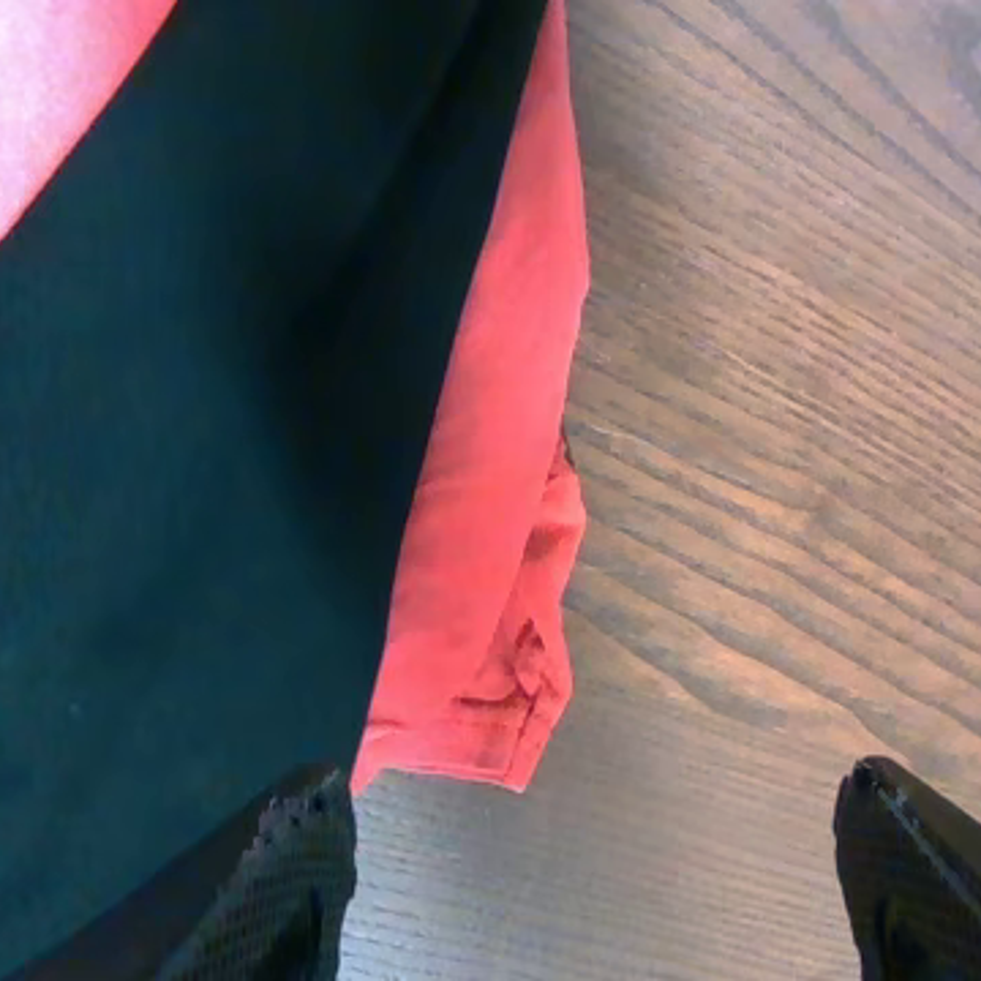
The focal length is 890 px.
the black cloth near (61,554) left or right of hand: left
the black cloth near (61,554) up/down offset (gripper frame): down: 2.4 cm
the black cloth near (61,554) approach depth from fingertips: 9.4 cm
